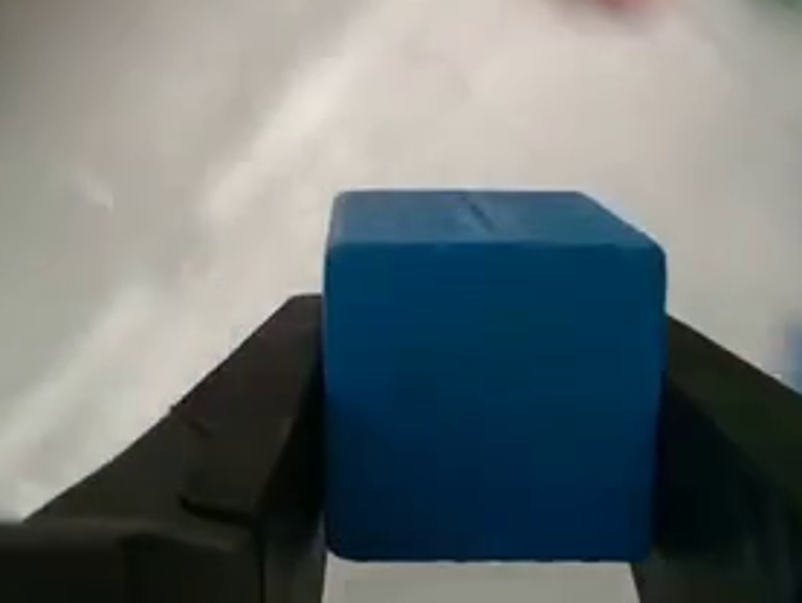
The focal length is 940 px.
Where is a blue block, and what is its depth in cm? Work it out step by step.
Location: (496, 288)
Edges: (325, 376), (661, 376)
Apparent size = 661 − 325 = 336 px
Real size ≈ 2.9 cm
Distance from the camera = focal length × real size / apparent size = 940 × 2.9 / 336 = 8.1 cm
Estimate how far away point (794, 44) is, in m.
0.23
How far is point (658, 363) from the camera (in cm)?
8.1
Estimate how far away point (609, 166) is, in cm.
22.5
